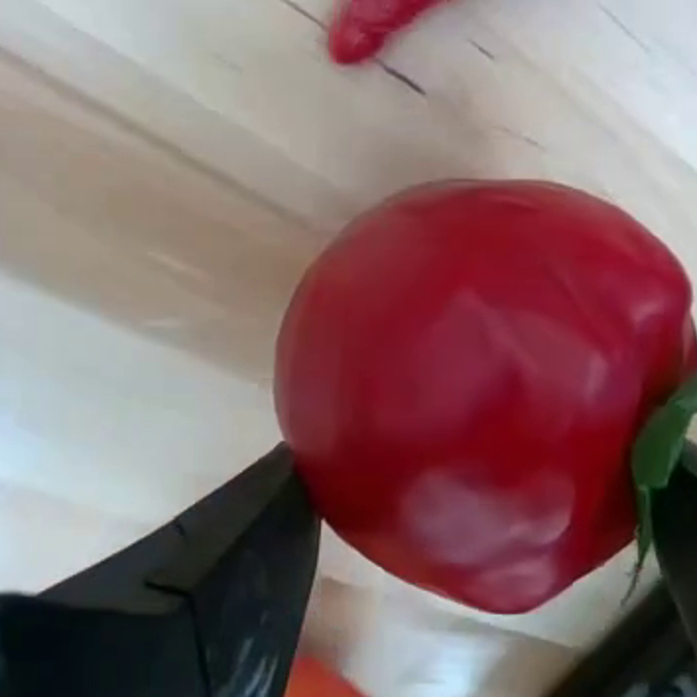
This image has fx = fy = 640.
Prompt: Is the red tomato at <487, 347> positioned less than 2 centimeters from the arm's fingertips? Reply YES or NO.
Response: NO.

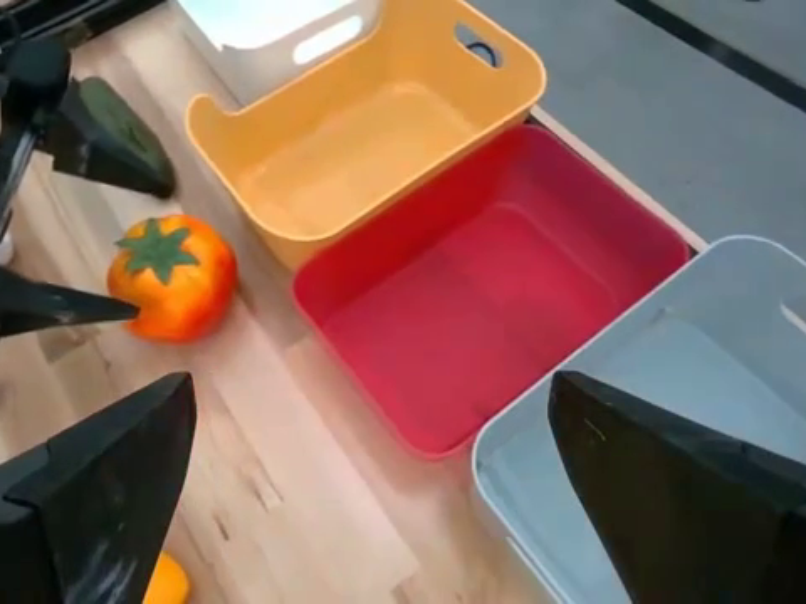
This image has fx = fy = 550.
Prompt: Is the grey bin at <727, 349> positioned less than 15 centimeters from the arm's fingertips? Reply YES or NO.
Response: NO.

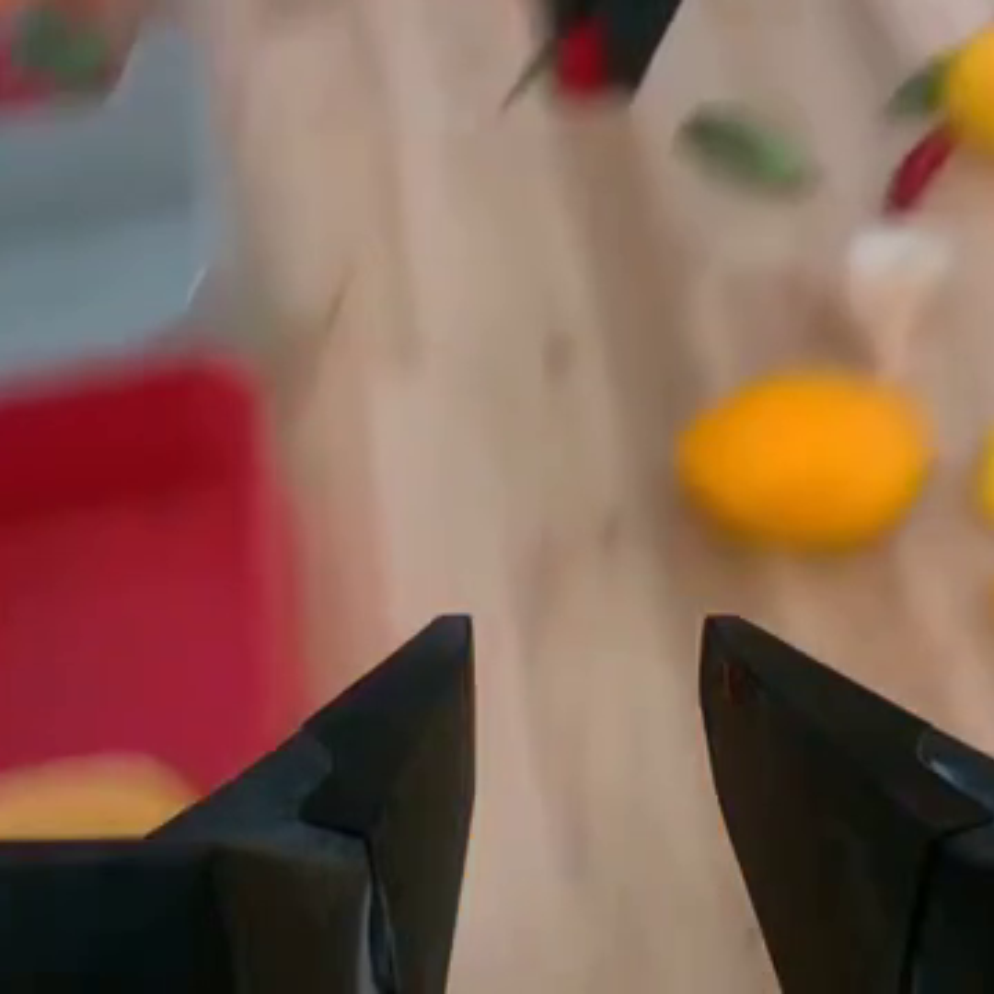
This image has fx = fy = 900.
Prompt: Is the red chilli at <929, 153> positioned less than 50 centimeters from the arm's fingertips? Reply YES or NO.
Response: YES.

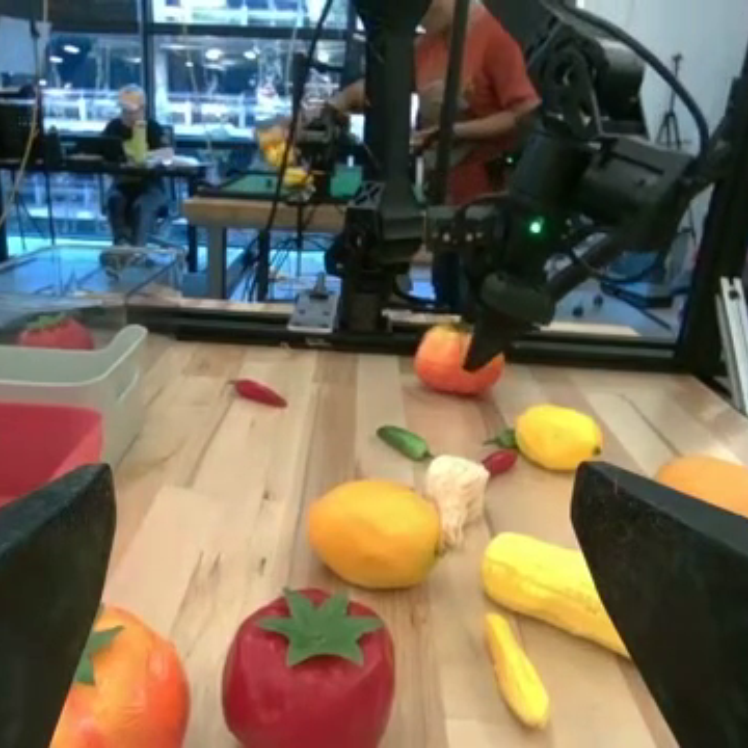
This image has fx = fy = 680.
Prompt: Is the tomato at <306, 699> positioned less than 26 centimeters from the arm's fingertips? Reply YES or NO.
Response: YES.

